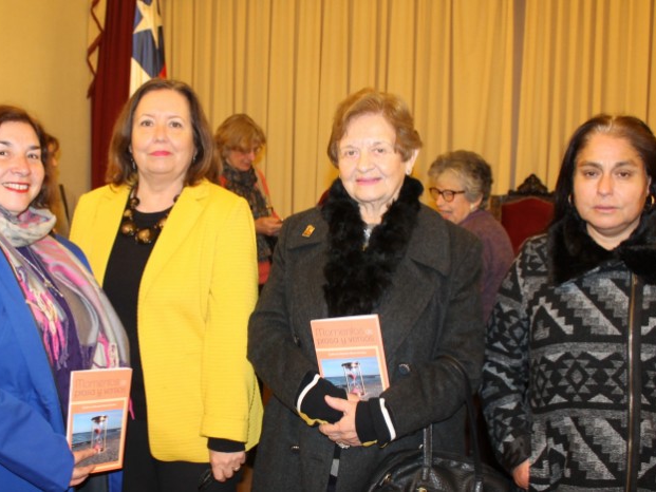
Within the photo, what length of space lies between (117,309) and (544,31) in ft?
18.5

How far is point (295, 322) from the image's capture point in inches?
86.5

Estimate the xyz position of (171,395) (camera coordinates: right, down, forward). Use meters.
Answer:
(-0.49, 0.47, 2.23)

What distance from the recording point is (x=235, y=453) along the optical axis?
2177 mm

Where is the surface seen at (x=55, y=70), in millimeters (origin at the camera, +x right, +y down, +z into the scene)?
(-2414, -1558, 6280)

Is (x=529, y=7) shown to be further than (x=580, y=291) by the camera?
Yes

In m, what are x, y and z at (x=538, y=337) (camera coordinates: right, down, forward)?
(0.60, 0.26, 2.05)

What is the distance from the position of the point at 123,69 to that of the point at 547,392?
5.68 m

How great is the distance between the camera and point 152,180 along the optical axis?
2.42m

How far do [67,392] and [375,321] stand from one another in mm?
866

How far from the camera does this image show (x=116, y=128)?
8.27ft

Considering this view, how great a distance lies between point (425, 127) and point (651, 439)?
17.7 feet

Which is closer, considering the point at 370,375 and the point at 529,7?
the point at 370,375

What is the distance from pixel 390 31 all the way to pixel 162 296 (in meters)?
5.43

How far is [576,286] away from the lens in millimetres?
2042

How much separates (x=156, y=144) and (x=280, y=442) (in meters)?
1.05

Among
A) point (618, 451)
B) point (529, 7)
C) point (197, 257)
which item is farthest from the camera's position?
point (529, 7)

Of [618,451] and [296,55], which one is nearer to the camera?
[618,451]

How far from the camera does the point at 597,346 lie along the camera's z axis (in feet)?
6.45

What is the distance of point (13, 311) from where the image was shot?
1838 millimetres

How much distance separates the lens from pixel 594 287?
2021 mm

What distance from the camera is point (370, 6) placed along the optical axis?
7035mm

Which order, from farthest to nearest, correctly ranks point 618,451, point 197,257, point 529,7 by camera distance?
point 529,7, point 197,257, point 618,451
